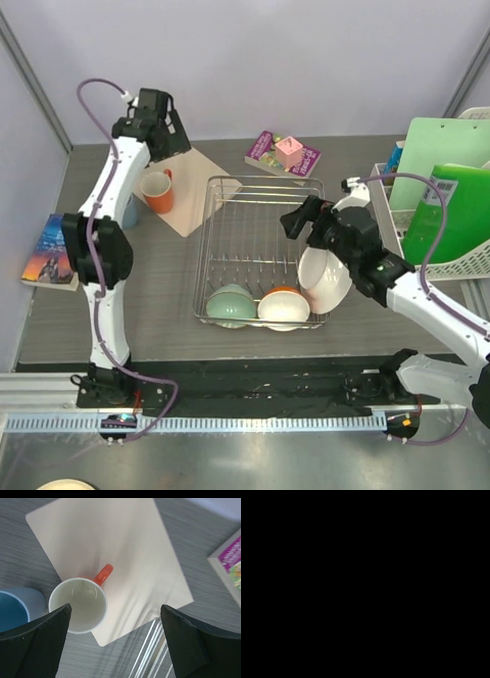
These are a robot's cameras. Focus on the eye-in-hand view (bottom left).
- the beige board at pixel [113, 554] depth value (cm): 29.9
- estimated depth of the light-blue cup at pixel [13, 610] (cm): 27.0
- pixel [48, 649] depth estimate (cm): 9.8
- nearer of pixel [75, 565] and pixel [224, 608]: pixel [75, 565]
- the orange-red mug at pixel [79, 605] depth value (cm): 30.3
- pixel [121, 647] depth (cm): 34.0
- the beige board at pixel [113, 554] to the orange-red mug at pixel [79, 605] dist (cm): 12.5
